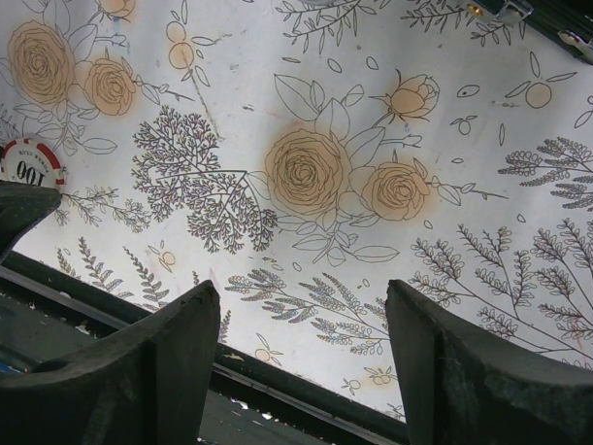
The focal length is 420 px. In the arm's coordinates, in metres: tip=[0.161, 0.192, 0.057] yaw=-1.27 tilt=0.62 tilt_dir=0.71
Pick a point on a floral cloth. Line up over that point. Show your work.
Floral cloth: at (313, 151)
Going straight down, the gripper lands at: (335, 242)
Offset right in the picture ≈ -0.011 m
Offset up in the picture ≈ 0.043 m
Picture right, in the arm's axes = (cos(yaw), sin(yaw)) = (cos(-1.27), sin(-1.27)) = (0.296, -0.955)
Picture up, in the arm's axes = (-sin(yaw), cos(yaw)) = (0.955, 0.296)
Move = offset right * picture right + offset up * picture up = -0.011 * (0.296, -0.955) + 0.043 * (0.955, 0.296) = (0.038, 0.023) m
New position = tip + move = (0.161, 0.192) + (0.038, 0.023) = (0.199, 0.215) m
Distance to move = sqrt(0.038^2 + 0.023^2) = 0.044 m
Lined up before moving (within 0.02 m)? 0.044 >= 0.02, so no
